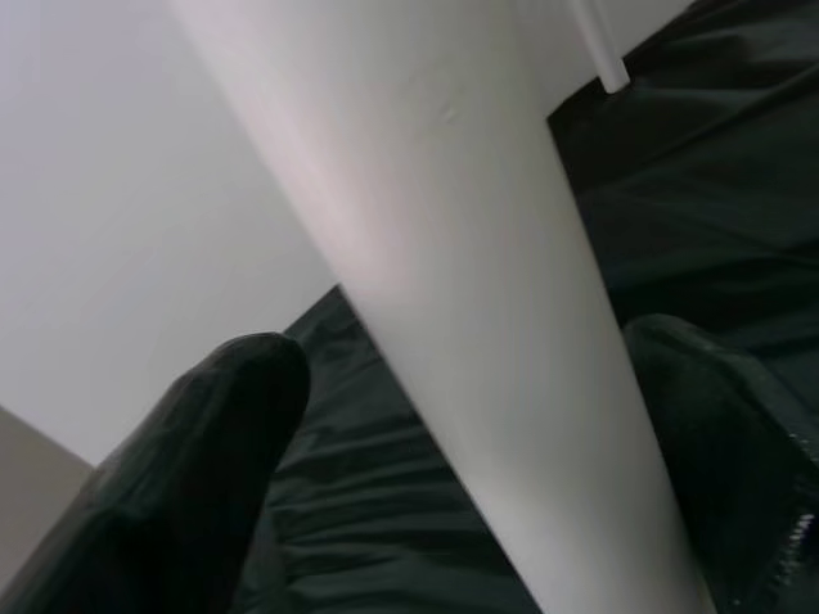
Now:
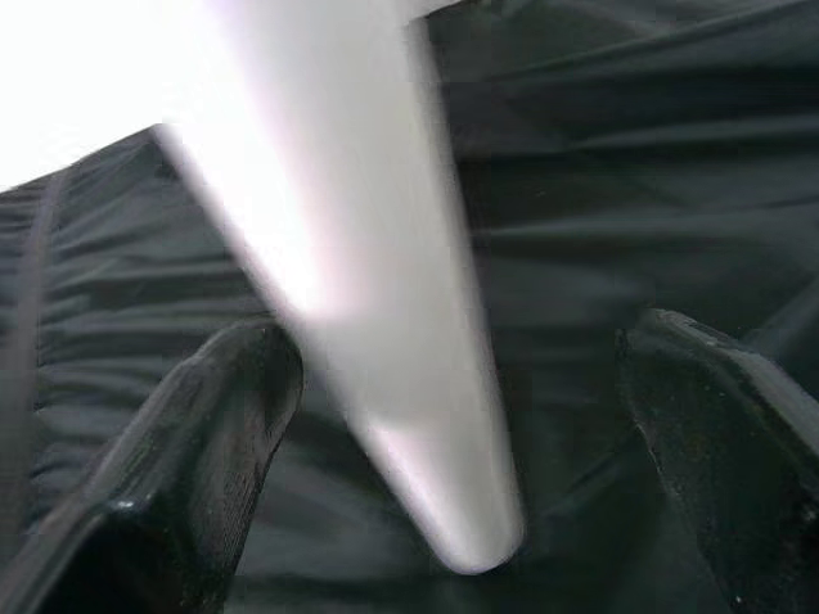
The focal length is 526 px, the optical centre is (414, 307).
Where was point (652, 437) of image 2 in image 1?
on the gripper
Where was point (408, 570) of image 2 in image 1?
out of view
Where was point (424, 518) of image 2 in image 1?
out of view
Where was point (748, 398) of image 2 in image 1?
on the gripper
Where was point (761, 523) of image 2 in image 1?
on the gripper
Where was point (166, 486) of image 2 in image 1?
on the gripper
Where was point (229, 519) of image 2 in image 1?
on the gripper
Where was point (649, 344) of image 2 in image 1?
on the gripper
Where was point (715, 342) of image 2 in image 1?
on the gripper
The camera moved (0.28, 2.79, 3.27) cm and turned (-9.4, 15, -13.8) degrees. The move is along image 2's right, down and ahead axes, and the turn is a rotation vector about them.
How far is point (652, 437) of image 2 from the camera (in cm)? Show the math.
In image 1: it moves with the camera, so can't triangulate
Depth ≈ 9.0 cm
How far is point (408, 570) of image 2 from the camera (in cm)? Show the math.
In image 1: out of view, so can't triangulate
Depth ≈ 16.1 cm
